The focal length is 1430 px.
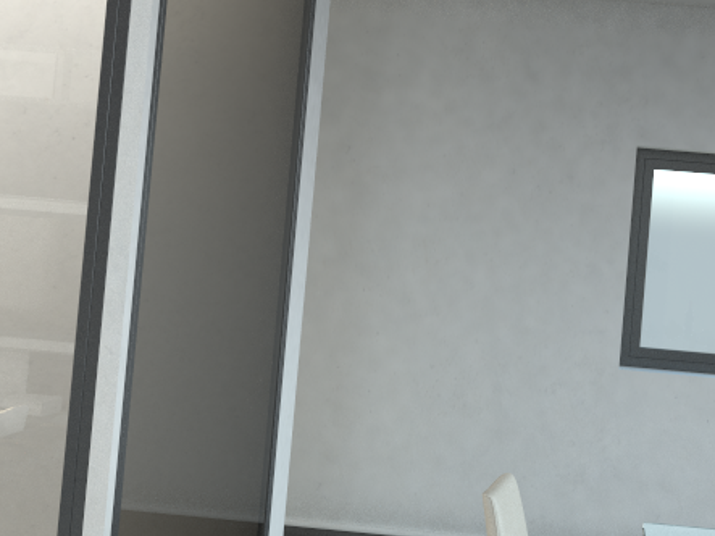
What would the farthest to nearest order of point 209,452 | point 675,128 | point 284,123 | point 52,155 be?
point 675,128 → point 284,123 → point 209,452 → point 52,155

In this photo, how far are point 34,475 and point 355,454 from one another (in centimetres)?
378

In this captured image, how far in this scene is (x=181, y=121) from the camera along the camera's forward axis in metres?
3.74

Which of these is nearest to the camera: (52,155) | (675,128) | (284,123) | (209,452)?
(52,155)

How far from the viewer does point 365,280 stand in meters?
7.13

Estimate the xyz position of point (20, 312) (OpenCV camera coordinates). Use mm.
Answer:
(-782, 100, 3476)

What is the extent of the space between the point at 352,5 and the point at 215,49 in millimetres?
3238

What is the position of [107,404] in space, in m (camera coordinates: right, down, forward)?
(-0.57, 0.31, 3.44)

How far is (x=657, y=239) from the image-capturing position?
23.3ft

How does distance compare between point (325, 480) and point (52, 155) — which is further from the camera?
point (325, 480)

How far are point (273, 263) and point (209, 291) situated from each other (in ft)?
2.57

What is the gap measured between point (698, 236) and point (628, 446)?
3.62ft

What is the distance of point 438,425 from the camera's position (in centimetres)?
709

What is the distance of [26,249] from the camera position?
347cm

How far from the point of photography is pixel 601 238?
693 centimetres

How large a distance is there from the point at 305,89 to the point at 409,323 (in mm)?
2211

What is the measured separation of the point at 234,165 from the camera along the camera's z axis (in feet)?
14.1

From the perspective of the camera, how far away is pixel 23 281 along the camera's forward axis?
137 inches

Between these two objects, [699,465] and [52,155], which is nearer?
[52,155]

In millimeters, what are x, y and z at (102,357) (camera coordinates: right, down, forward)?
(-587, 205, 3440)

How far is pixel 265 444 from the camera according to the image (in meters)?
5.06

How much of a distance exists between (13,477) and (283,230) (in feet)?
5.69

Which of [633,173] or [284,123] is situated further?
[633,173]
